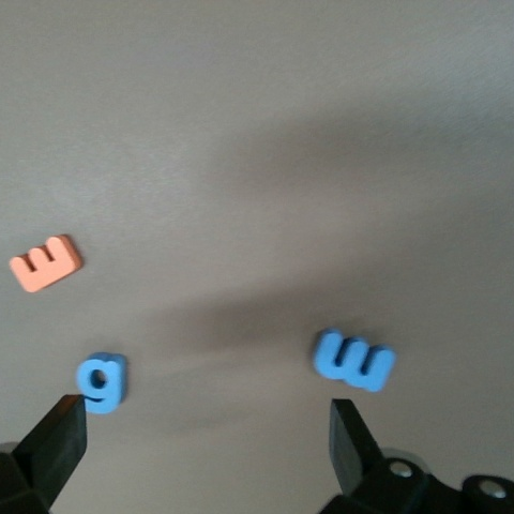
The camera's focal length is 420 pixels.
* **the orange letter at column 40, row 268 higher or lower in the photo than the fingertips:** higher
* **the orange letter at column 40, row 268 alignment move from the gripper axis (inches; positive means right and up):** (-4, 2)
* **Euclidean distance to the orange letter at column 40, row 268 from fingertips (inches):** 5
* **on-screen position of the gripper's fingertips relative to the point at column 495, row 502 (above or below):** above
